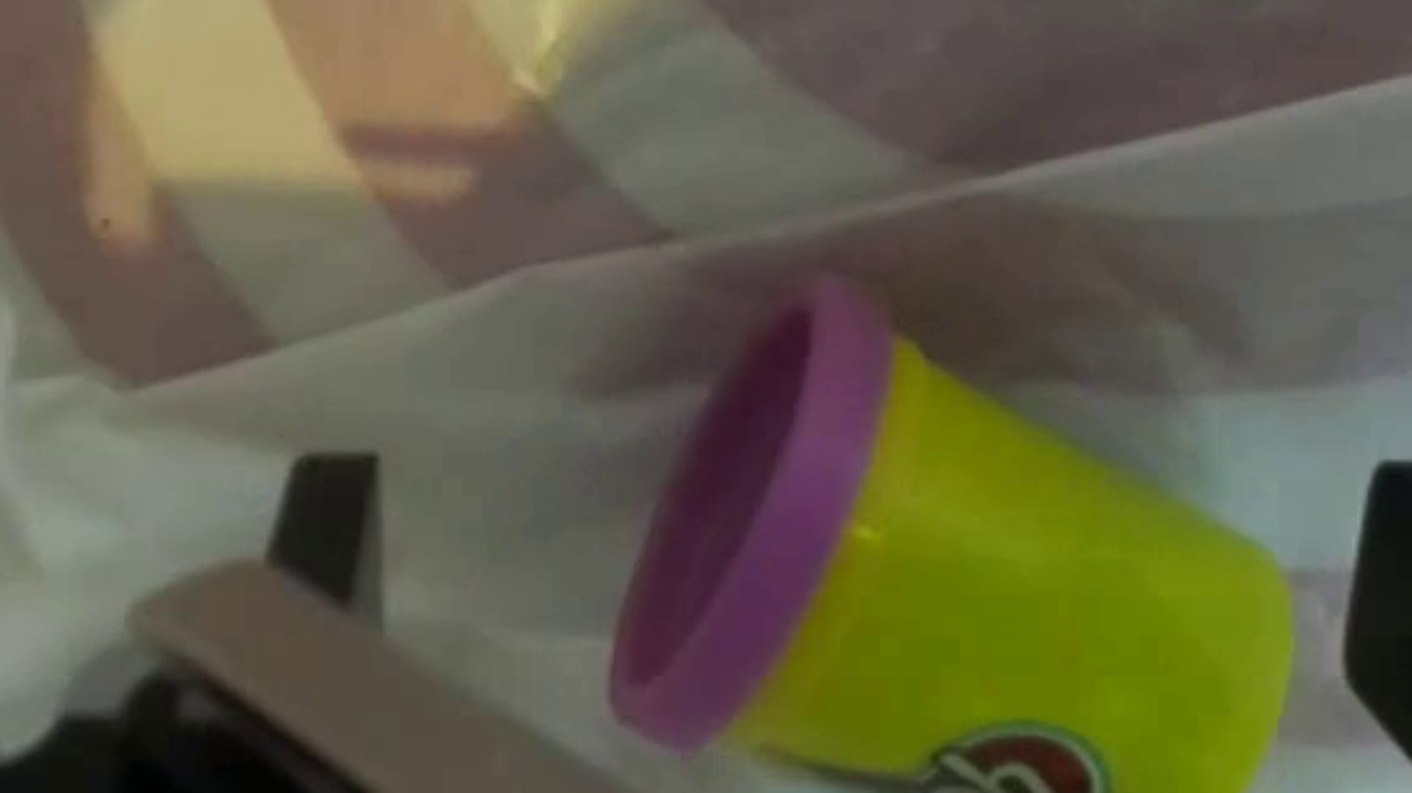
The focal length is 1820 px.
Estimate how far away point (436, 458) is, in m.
0.220
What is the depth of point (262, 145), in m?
0.216
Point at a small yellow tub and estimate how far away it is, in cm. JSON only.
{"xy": [1032, 610], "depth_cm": 17.8}
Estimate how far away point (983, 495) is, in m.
0.179
